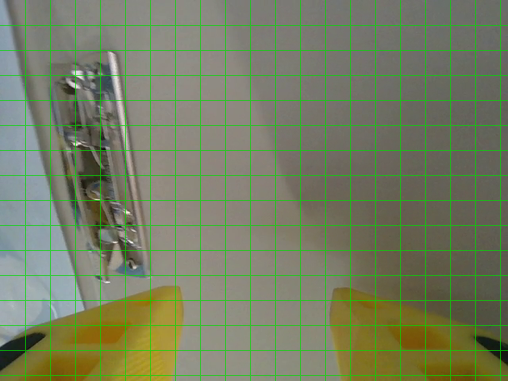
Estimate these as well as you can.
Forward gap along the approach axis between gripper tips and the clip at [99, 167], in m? The fingertips would draw even with the clip at [99, 167] after a forward move of 0.076 m.
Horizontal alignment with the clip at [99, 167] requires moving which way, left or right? Compared with the jaws, the clip at [99, 167] is off to the left.
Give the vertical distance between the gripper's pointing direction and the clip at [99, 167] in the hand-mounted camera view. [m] In the tool frame, the clip at [99, 167]'s up/down displacement from the approach line is 0.012 m up.
